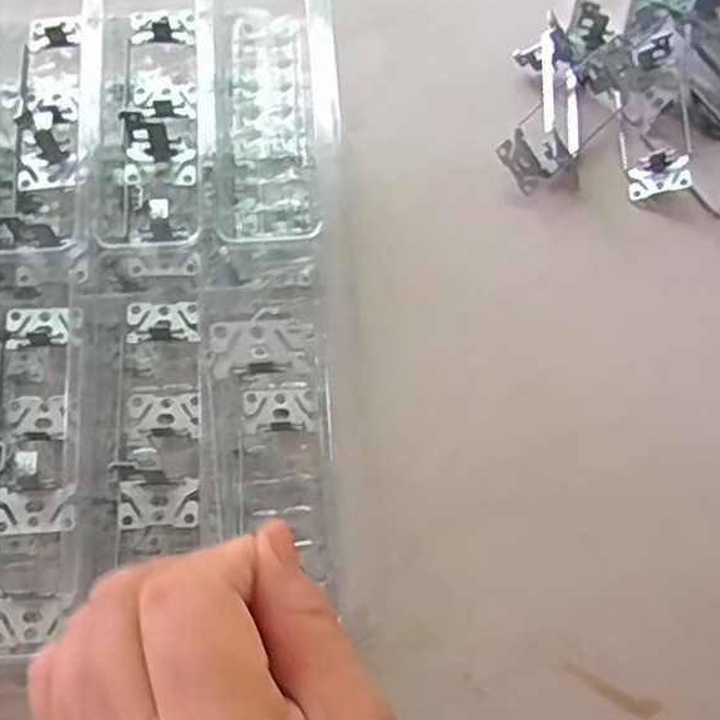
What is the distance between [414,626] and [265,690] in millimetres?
207

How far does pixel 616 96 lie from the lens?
1.584ft

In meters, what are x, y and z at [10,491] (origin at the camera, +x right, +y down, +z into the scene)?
(-0.145, 0.056, 0.293)

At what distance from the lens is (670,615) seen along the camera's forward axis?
36.5 cm

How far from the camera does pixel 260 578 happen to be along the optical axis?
7.67 inches

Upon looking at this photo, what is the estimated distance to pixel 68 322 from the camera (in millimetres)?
336

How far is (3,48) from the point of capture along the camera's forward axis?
39.2 centimetres

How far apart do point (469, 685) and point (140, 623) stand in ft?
0.74

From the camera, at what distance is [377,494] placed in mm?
374

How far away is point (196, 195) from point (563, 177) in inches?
8.49

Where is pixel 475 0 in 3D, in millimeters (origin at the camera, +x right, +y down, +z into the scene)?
(73, -222, 520)

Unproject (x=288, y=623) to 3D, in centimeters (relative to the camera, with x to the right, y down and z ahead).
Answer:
(-2.0, 7.3, 18.9)

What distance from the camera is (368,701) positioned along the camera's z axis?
7.26 inches

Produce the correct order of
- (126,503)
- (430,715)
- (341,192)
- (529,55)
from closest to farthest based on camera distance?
(126,503), (430,715), (341,192), (529,55)

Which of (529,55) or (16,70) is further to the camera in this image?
(529,55)

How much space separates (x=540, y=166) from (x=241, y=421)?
0.823ft

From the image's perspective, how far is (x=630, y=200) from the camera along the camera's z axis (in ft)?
1.51

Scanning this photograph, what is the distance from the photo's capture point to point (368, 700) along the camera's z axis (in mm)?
185

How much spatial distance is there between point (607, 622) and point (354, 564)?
5.26 inches

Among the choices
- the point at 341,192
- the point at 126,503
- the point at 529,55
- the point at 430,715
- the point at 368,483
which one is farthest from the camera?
the point at 529,55

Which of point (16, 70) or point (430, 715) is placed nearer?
point (430, 715)

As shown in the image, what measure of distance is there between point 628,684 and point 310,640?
232 mm

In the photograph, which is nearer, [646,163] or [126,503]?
[126,503]
